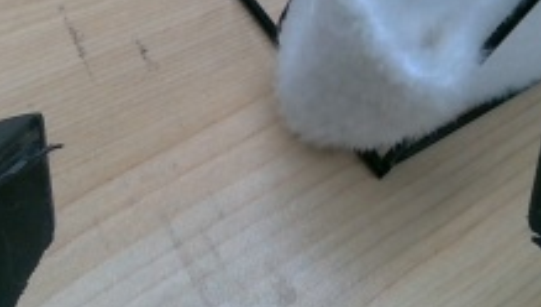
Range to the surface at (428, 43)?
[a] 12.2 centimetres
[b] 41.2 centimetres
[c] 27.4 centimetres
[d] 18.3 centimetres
[a] 12.2 centimetres
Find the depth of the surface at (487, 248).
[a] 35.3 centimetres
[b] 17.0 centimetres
[b] 17.0 centimetres
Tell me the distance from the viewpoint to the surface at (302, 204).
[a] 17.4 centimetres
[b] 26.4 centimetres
[a] 17.4 centimetres
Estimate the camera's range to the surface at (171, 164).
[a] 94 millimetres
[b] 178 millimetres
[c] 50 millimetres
[b] 178 millimetres
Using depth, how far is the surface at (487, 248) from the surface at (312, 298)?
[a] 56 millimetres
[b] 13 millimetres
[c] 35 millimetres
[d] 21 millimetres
[a] 56 millimetres
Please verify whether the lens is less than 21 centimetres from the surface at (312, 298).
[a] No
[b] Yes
[b] Yes
